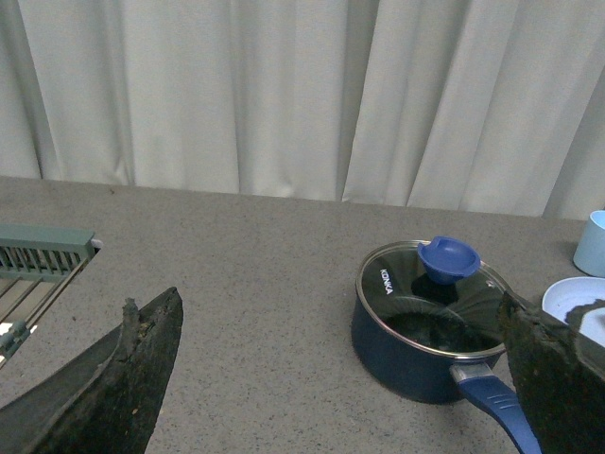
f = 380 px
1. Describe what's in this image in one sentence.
A dark blue lidded pot sits on a grey-brown surface in front of a pale curtain, with a green rack at the left, a white plate and light blue cup at the right, and dark gripper fingers in the foreground.
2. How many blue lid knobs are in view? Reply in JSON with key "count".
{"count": 1}
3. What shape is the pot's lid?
The lid is round.
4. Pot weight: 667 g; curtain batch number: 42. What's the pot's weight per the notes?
667 g
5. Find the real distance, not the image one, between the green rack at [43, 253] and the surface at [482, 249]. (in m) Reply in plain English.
Straight-line distance, the green rack at [43, 253] to the surface at [482, 249]: 0.713 m.
